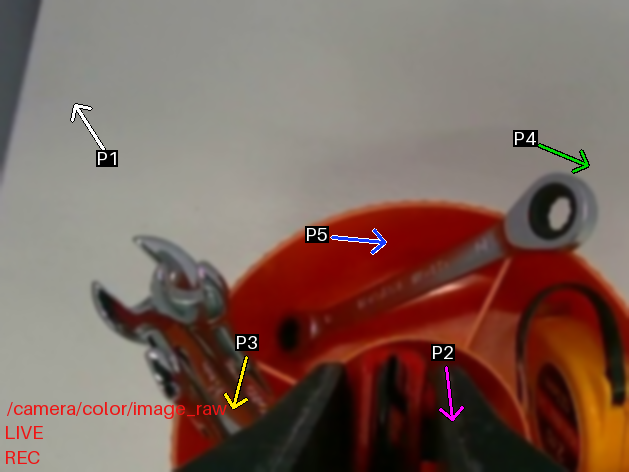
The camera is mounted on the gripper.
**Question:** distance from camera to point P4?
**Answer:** Approximately 30.5 cm.

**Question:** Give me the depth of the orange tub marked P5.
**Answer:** Approximately 23.5 cm.

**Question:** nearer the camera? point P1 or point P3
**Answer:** Point P3.

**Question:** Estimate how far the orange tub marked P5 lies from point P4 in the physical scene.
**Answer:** Approximately 12.4 cm.

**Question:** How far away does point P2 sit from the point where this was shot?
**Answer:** Approximately 10.7 cm.

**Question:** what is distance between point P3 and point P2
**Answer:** Approximately 11.3 cm.

